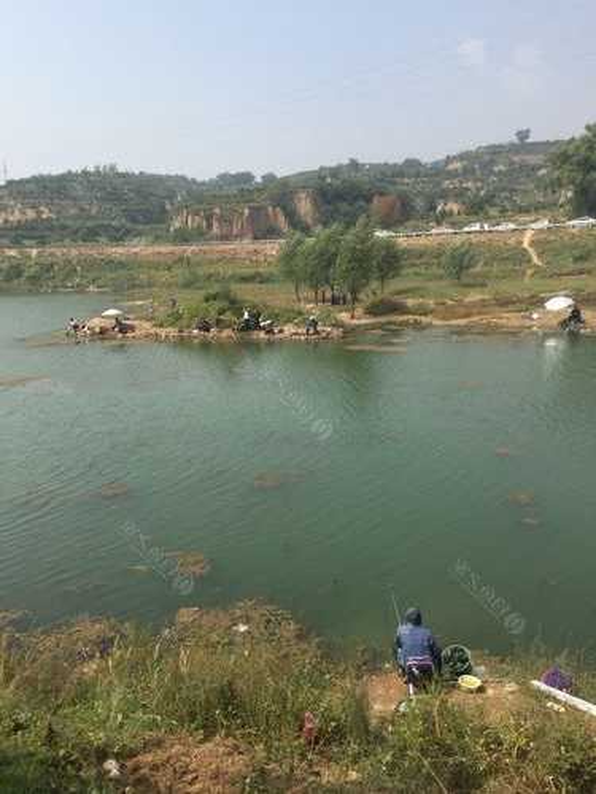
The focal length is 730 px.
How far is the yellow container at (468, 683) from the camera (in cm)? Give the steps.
Edges: (457, 681), (483, 685)
True size ≈ 43.1 cm
Size in the image = √((483 − 457)² + (685 − 681)²) = 26 px
Distance from the camera = focal length × true size / size in the image = 730 × 43.1 / 26 = 1210.1 cm
